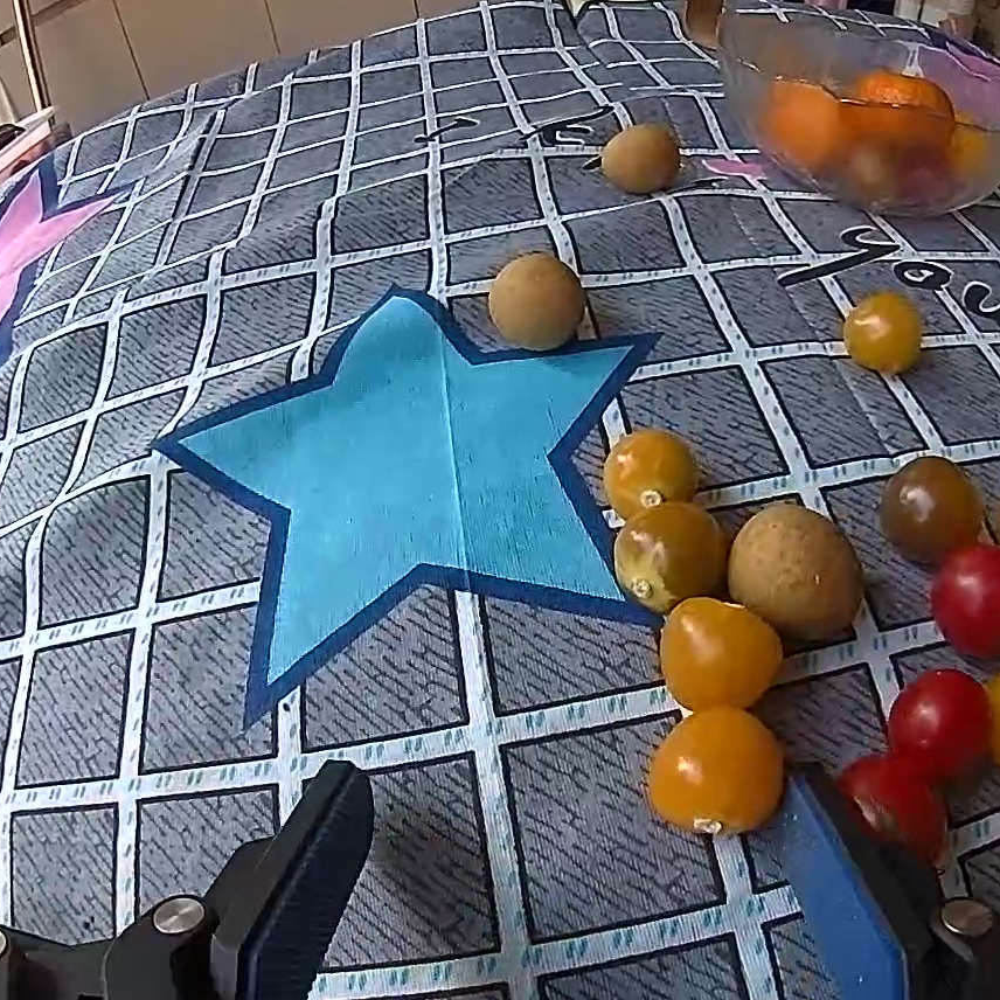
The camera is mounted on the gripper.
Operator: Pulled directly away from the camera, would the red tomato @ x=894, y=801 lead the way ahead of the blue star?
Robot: no
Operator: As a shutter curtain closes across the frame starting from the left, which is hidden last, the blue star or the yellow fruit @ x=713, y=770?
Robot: the yellow fruit
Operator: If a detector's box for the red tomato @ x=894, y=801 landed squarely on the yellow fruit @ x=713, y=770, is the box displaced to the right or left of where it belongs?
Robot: left
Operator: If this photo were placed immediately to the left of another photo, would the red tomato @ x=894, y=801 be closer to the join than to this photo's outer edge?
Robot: yes
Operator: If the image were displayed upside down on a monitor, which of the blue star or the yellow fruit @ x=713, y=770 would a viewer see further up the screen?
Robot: the yellow fruit
